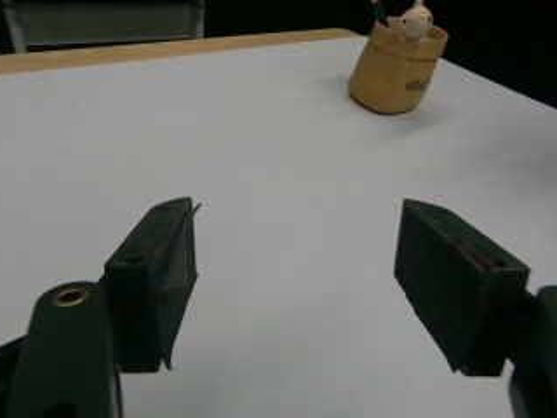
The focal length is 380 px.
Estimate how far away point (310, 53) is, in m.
0.520
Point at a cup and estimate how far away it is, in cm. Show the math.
Position in the image: (395, 65)
Endpoints: (364, 51), (431, 80)
Apparent size = √((431 − 364)² + (80 − 51)²) = 73 px
Physical size ≈ 7.6 cm
Distance = focal length × physical size / apparent size = 380 × 7.6 / 73 = 39.6 cm
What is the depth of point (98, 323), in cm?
6.1
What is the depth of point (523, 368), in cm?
6.4
